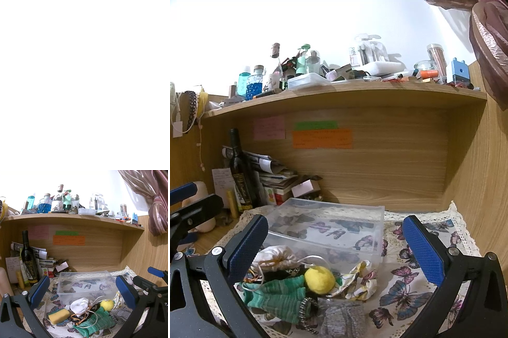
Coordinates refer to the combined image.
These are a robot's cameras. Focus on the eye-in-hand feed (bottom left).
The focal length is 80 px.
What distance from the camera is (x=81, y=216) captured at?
0.898 feet

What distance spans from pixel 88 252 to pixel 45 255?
288mm

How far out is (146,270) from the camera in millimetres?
367

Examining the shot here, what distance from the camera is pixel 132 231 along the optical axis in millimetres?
476

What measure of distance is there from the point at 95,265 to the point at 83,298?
14.48 inches

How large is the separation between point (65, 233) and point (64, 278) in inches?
10.66

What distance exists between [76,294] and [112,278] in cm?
20.0

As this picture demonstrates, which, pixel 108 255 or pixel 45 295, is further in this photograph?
pixel 108 255

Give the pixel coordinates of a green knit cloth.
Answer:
(98,321)

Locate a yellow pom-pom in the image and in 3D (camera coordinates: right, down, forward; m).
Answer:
[106, 304], at (0.077, 0.169, 0.217)

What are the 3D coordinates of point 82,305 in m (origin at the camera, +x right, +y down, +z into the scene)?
(-0.003, 0.149, 0.195)

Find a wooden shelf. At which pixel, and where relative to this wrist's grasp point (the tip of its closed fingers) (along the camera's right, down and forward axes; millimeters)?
[70,218], offset (-51, -170, 149)

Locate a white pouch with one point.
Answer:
(79, 305)

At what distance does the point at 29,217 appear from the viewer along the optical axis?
22.2cm

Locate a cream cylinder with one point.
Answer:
(1,282)

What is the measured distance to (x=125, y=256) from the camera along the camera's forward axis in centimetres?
56.0

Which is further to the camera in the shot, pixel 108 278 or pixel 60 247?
pixel 60 247

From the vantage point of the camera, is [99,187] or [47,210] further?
[99,187]

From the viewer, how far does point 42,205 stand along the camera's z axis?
25.2cm

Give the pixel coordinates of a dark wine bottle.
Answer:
(29, 260)

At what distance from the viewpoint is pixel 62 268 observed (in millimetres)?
447

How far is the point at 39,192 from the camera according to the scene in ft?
1.216

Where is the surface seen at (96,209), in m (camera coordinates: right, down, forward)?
(0.080, -0.285, 0.449)
